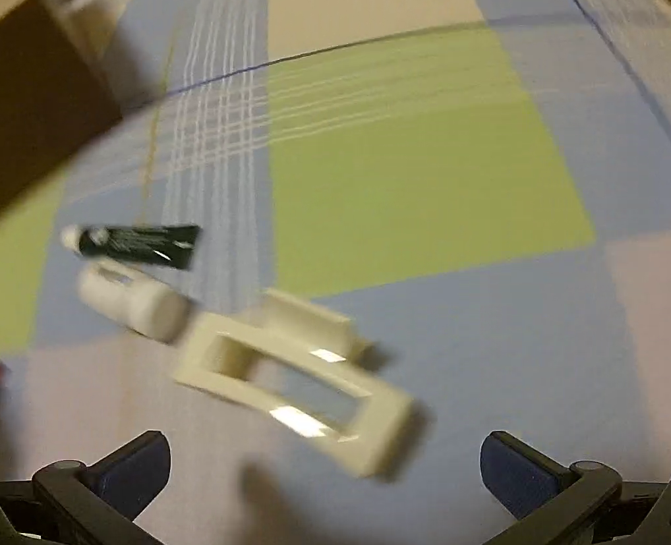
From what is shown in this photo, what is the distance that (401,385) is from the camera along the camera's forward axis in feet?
0.637

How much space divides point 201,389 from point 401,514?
3.75 inches

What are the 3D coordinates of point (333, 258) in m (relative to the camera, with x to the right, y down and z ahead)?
(-0.001, -0.007, 0.227)

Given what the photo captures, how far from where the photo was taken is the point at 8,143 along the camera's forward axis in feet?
0.861

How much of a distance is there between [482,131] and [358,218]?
85 millimetres

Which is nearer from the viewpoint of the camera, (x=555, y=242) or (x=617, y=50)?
(x=555, y=242)

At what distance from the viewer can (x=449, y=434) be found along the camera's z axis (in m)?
0.182

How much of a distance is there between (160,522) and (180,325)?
0.091 meters

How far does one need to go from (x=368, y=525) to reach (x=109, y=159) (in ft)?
0.859

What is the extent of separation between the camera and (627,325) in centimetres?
18.8

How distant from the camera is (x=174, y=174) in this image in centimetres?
27.1

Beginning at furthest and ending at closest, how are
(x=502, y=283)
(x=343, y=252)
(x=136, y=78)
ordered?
(x=136, y=78)
(x=343, y=252)
(x=502, y=283)

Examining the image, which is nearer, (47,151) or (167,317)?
(167,317)

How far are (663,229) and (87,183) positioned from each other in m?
0.331

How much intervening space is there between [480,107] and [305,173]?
0.104 m

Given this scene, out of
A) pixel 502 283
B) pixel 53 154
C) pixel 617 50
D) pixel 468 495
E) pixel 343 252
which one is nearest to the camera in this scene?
pixel 468 495

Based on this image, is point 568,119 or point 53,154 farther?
point 53,154

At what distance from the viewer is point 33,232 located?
276 millimetres

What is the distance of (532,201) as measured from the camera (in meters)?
0.223

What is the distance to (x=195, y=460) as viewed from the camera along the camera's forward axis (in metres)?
0.193

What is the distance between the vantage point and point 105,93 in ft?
0.934

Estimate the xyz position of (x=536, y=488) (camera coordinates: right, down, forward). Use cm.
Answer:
(4.5, 4.7, 9.6)

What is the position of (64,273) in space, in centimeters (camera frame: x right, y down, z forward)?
(-15.5, -0.2, 25.4)
